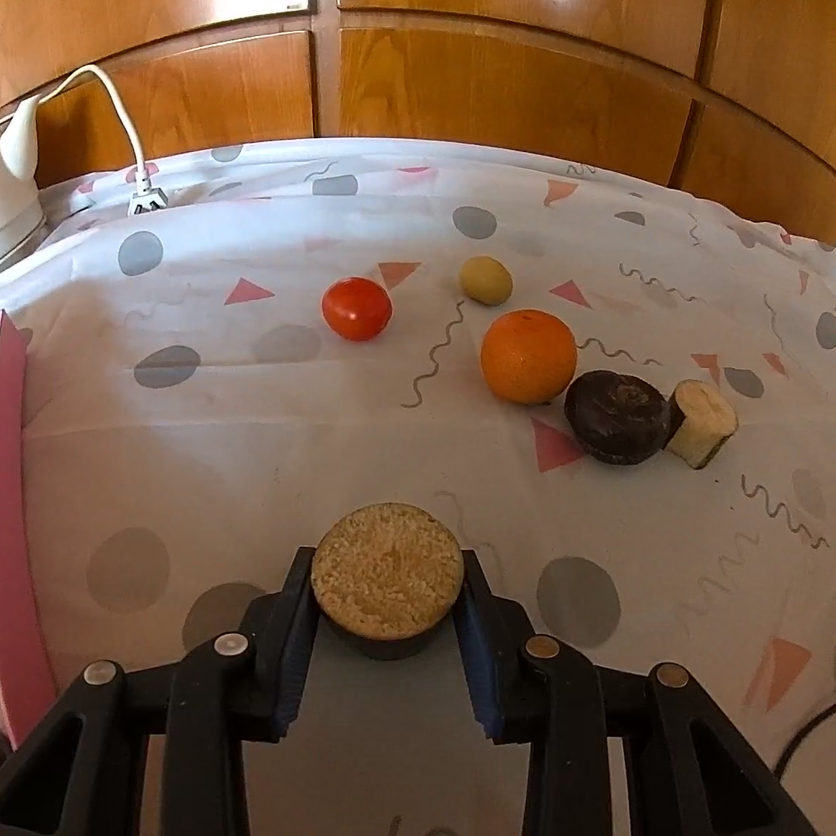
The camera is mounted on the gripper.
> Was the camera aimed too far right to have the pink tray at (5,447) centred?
Yes
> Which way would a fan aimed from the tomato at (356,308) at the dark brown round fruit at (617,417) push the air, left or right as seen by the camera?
Right
